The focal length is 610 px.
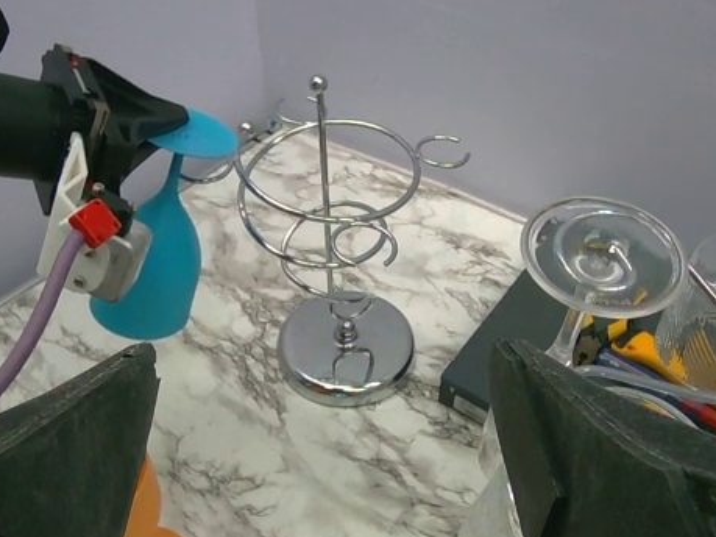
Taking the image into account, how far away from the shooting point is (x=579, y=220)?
28.3cm

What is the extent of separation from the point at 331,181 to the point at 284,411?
0.39 m

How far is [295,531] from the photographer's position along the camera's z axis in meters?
0.52

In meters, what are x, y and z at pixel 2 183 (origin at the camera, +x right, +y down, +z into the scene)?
(-0.414, -0.099, 0.702)

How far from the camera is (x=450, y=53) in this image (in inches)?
30.06

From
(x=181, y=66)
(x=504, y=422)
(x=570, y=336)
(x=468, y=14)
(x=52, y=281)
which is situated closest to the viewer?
(x=504, y=422)

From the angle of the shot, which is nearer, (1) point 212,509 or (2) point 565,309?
(1) point 212,509

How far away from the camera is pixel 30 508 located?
0.293 feet

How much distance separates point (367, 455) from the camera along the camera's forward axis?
1.869ft

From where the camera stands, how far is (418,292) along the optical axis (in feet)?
2.38

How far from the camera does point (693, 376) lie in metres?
0.35

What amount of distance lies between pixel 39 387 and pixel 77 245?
425mm

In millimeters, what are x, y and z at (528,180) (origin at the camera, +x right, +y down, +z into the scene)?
(220, -114, 796)

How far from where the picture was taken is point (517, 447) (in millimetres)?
130

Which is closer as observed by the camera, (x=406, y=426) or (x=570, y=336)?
(x=570, y=336)

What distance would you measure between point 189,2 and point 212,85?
125 mm

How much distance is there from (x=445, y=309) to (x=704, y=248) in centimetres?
38.9

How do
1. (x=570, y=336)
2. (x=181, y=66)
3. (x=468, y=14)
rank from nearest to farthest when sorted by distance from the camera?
(x=570, y=336) < (x=468, y=14) < (x=181, y=66)

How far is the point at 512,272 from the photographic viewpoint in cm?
74.9

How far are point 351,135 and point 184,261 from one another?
1.721 ft

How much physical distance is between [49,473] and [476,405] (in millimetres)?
516

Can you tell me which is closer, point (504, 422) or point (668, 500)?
point (668, 500)

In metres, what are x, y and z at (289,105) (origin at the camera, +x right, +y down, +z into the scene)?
(-0.112, -0.265, 0.996)
